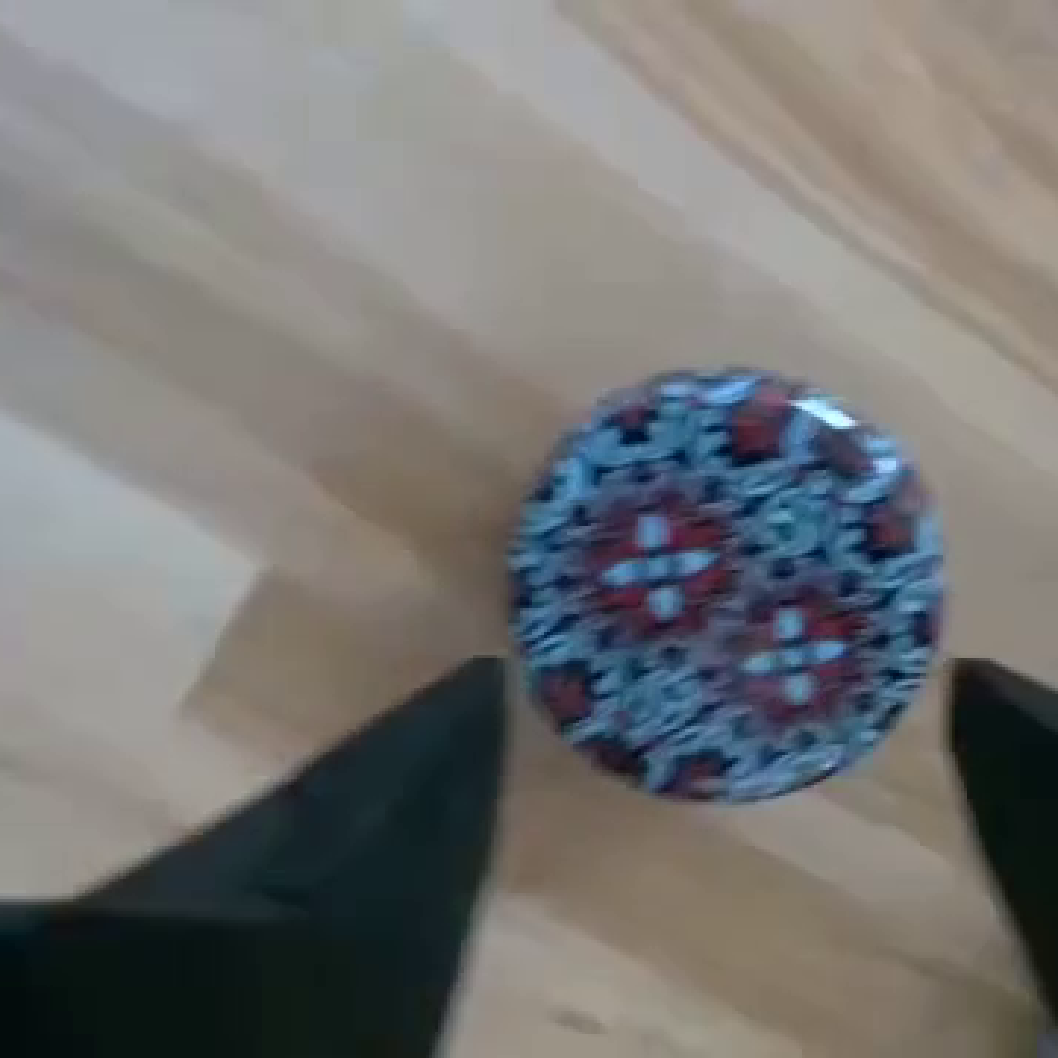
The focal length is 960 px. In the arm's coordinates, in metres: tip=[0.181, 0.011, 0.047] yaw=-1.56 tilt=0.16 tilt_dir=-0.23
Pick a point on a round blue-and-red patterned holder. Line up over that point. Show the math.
Round blue-and-red patterned holder: pixel (727, 583)
Where the gripper would land: (745, 676)
Gap right in the image ≈ -0.002 m
Gap up in the image ≈ 0.012 m
Image right, in the arm's axes = (cos(yaw), sin(yaw)) = (cos(-1.56), sin(-1.56)) = (0.011, -1.000)
Image up, in the arm's axes = (-sin(yaw), cos(yaw)) = (1.000, 0.011)
Move = gap right · image right + gap up · image up = -0.002 · (0.011, -1.000) + 0.012 · (1.000, 0.011) = (0.012, 0.002) m
Target = tip + move = (0.181, 0.011) + (0.012, 0.002) = (0.193, 0.013) m
Length of the move = √(0.012² + 0.002²) = 0.012 m
Lined up before moving (within 0.02 m)? 0.012 < 0.02, so yes
